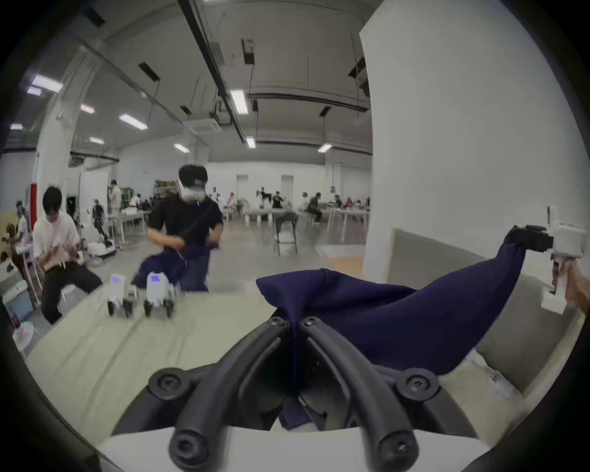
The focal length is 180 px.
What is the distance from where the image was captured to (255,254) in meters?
3.126

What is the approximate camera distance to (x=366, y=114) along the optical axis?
3.765 metres

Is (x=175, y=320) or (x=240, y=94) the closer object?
(x=175, y=320)

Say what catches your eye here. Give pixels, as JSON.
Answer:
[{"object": "cloth", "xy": [384, 324]}, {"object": "olive-covered table", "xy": [93, 352]}]

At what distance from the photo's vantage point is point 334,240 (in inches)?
176.29

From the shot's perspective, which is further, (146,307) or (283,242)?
(283,242)

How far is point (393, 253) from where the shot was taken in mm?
994

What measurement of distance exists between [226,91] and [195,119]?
1.530 meters

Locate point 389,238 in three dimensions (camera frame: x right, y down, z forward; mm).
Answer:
(702, 18, 1201)

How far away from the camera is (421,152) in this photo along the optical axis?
2.690ft

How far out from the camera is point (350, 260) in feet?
9.432

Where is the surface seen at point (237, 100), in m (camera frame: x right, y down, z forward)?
(-1.377, -3.237, 3.300)

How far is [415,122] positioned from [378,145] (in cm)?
45.1

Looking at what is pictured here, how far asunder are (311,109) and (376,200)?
782.8 centimetres

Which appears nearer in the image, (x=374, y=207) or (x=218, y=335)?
(x=218, y=335)

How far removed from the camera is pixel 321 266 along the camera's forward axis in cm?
265.2

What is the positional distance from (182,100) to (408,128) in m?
8.289

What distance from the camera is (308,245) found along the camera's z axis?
12.955 feet
